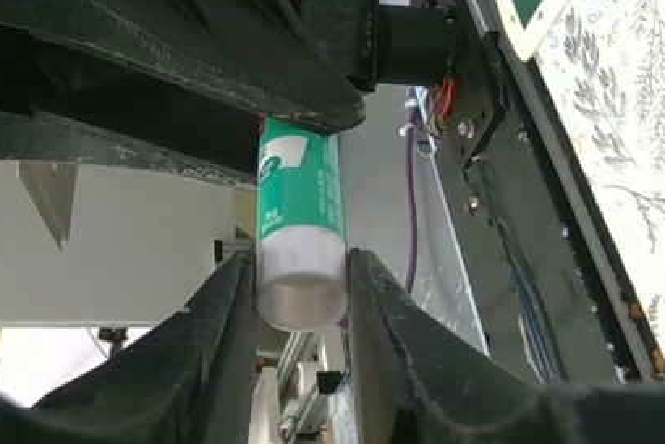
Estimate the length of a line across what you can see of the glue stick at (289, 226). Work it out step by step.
Actual span ≈ 1.8 cm
Endpoints: (258, 226), (343, 226)
Span in pixels = 343 - 258 = 85 px
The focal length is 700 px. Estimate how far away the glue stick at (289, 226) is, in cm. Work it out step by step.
Depth = focal length * actual span / span in pixels = 700 * 1.8 / 85 = 14.8 cm
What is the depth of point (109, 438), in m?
0.043
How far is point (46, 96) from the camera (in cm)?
18.1
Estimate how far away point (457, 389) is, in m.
0.073
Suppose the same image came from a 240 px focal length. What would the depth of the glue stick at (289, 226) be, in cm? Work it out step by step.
Depth = focal length * actual span / span in pixels = 240 * 1.8 / 85 = 5.1 cm
